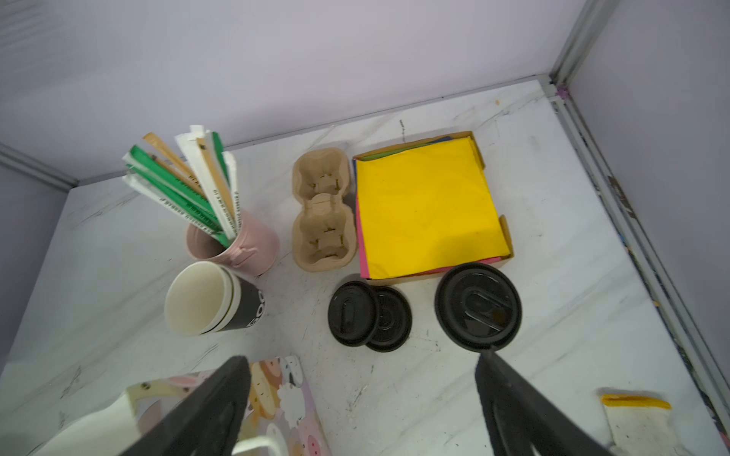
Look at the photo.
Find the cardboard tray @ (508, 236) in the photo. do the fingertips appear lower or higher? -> Lower.
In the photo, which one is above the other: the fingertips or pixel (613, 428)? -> The fingertips.
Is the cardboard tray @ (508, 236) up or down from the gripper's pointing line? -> down
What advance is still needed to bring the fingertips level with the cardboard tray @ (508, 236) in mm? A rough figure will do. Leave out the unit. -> 251
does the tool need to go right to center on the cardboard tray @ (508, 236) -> Yep.
